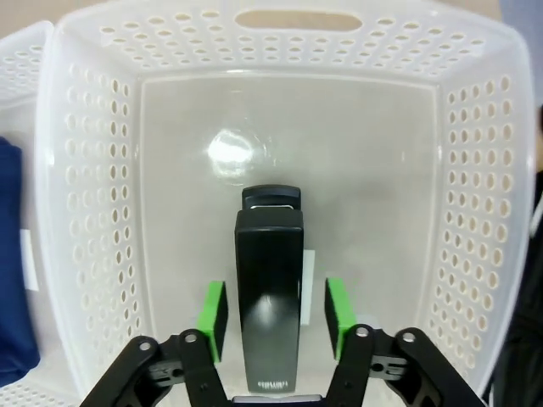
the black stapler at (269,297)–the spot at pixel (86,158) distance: 10.8 centimetres
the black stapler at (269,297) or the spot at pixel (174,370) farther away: the black stapler at (269,297)
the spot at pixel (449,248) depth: 15.6 centimetres
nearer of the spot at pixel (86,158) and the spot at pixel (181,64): the spot at pixel (86,158)
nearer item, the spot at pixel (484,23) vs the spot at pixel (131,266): the spot at pixel (484,23)
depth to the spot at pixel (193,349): 10.2 centimetres
